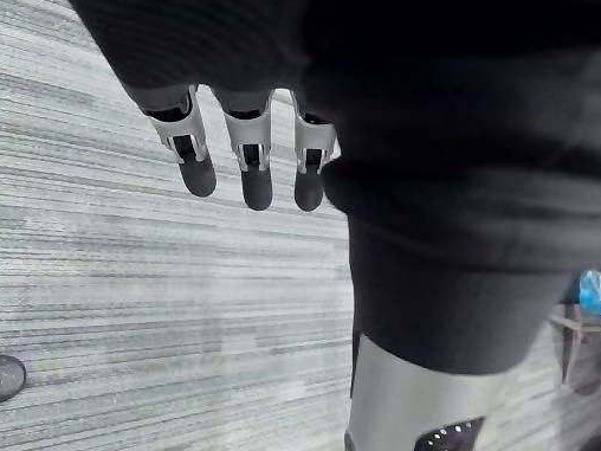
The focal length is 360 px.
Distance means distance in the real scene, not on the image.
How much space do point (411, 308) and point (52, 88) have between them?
68.3 centimetres

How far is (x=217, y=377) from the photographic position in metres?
0.625

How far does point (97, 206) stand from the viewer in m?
0.581

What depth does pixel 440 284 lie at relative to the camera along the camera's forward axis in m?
0.066

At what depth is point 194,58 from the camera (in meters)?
0.082

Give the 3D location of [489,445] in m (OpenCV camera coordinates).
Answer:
(0.604, 0.705, 1.054)

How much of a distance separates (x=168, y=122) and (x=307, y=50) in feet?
0.274

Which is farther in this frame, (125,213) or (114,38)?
(125,213)

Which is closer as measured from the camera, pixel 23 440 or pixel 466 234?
pixel 466 234

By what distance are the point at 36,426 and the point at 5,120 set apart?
43.0 cm

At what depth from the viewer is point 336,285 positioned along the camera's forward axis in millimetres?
806

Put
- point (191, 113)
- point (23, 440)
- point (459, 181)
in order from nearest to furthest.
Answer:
1. point (459, 181)
2. point (191, 113)
3. point (23, 440)

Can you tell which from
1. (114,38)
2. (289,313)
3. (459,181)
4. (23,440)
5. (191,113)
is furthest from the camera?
(289,313)

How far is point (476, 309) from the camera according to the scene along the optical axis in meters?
0.066

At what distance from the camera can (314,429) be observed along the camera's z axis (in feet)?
2.323

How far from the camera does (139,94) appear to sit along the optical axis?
0.103m

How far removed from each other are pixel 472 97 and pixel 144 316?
2.046ft

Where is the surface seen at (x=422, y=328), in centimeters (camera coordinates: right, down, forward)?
(2.5, 2.1, 6.9)

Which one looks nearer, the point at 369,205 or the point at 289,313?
the point at 369,205

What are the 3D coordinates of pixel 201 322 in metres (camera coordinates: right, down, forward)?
(-0.173, 0.171, 0.627)

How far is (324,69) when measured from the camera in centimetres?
6.3

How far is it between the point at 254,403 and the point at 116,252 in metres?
0.359

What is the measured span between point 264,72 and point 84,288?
58.4 cm
